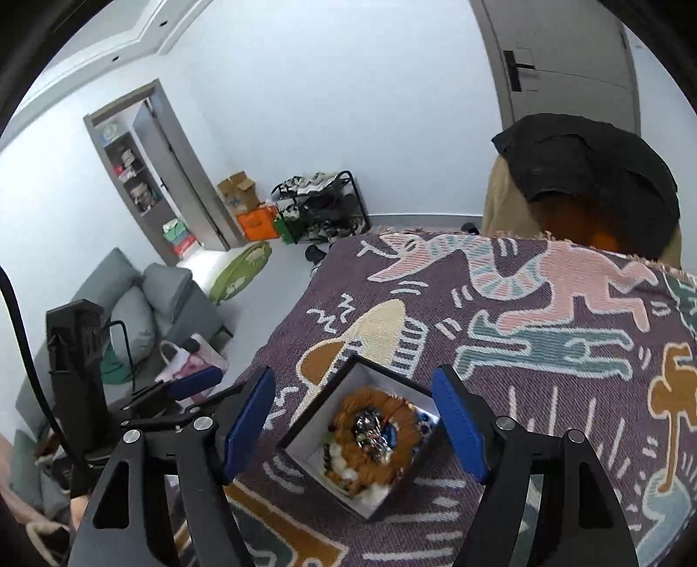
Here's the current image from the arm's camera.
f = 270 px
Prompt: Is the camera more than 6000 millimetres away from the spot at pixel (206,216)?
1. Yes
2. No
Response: 2

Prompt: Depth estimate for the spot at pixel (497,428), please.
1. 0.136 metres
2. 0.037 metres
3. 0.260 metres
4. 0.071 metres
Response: 4

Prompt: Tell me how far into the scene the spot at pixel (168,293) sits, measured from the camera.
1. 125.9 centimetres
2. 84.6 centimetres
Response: 1

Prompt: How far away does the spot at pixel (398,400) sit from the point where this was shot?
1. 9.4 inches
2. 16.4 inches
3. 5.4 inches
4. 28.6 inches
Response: 1

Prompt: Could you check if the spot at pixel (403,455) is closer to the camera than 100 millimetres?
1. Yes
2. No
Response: 2

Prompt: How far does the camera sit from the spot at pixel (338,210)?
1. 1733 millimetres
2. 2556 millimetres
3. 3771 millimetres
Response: 1

